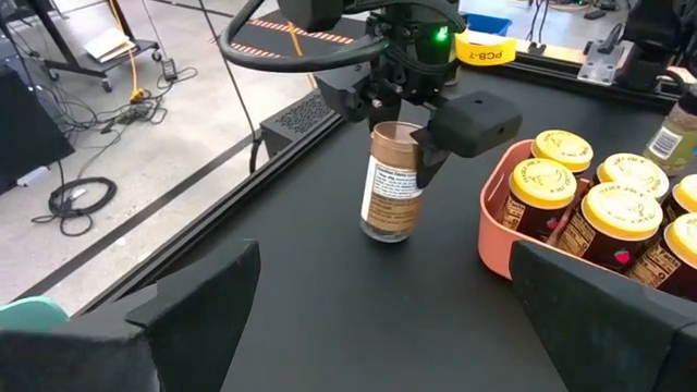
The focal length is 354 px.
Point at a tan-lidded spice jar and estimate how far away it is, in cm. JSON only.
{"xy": [392, 196], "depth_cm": 33.5}
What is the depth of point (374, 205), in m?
0.350
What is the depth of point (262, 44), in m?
2.935
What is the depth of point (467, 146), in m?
0.240
